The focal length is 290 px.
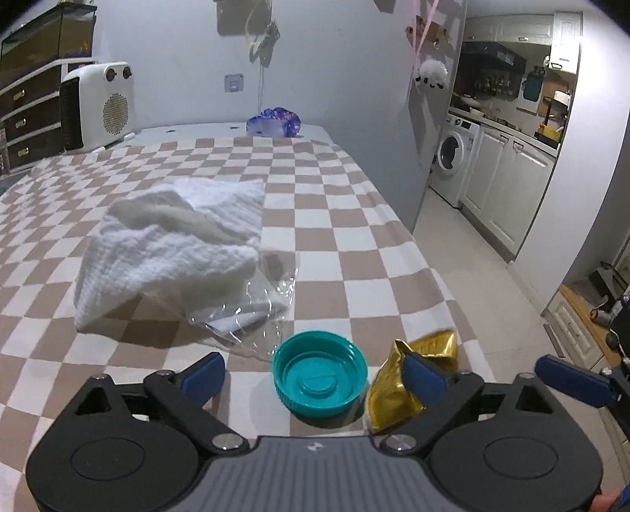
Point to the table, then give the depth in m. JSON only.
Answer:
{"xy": [335, 236], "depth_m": 0.283}

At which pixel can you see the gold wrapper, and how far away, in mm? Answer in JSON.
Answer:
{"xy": [398, 388], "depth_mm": 127}

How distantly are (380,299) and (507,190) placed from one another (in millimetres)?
2136

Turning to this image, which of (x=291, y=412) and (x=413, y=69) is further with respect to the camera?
(x=413, y=69)

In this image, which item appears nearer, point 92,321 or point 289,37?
point 92,321

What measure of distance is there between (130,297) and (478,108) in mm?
3175

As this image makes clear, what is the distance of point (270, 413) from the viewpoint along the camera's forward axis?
0.142 metres

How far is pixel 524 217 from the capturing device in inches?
61.76

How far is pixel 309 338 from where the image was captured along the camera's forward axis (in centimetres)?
15.3

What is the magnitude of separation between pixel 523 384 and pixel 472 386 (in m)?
0.018

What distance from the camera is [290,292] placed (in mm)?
216

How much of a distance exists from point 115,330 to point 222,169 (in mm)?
317

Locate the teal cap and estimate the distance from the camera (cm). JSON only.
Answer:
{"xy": [320, 380], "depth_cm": 14.5}

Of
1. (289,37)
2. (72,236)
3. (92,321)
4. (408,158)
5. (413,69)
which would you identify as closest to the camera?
(92,321)

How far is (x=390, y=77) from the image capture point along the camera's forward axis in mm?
697

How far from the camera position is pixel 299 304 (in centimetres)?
20.7

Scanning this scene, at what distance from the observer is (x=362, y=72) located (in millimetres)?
688

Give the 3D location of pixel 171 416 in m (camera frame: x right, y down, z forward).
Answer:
(-0.040, 0.036, 0.069)

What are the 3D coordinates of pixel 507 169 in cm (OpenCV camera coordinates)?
(140.9, -86.0, 167.4)

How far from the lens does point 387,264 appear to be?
0.830ft
